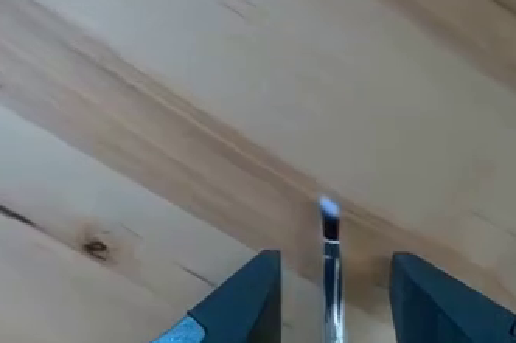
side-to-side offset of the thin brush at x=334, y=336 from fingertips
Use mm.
left by 2
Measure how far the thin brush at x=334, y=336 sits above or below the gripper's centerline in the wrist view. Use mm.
down by 12
